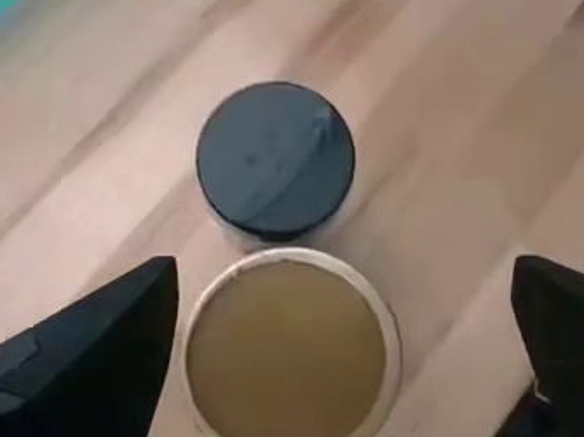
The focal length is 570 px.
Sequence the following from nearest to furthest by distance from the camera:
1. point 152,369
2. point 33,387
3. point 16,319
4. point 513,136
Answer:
point 33,387 < point 152,369 < point 16,319 < point 513,136

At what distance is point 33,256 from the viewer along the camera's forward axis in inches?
10.07

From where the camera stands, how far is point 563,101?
281mm

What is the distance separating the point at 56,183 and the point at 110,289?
7.57 inches

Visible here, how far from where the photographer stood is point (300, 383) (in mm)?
153

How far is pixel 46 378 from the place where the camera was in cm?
6.3

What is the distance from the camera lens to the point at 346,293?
157 millimetres

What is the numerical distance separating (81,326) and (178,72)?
21.4 centimetres

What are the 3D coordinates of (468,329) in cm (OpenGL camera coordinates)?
(8.2, -5.1, -26.5)

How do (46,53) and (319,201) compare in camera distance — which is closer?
(319,201)

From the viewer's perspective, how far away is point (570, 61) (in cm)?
28.4

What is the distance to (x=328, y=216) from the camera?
0.512 feet

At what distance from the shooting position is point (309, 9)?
27.8 centimetres

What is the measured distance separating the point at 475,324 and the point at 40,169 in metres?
0.214

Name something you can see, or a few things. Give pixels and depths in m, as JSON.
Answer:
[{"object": "black cap", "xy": [276, 159], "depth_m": 0.156}]

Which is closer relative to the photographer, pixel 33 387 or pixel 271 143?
pixel 33 387

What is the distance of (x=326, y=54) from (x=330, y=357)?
0.170 meters

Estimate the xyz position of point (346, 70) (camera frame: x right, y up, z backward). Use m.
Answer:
(0.027, 0.073, -0.276)
